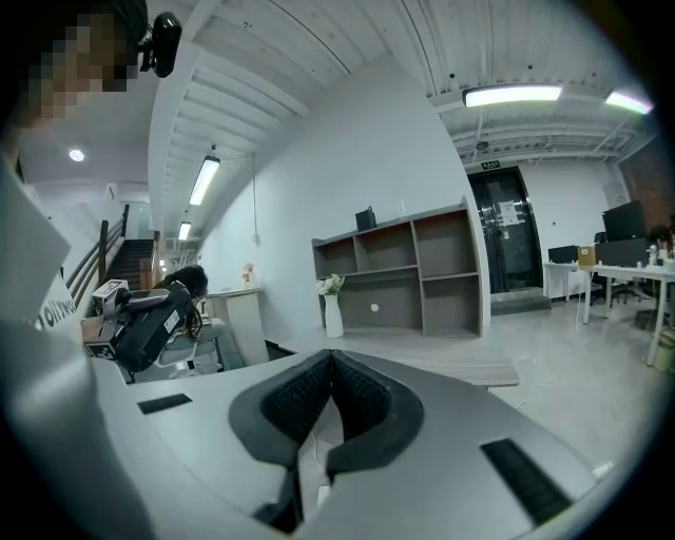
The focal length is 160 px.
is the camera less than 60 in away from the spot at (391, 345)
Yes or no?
yes
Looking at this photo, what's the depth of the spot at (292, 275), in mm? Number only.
1396
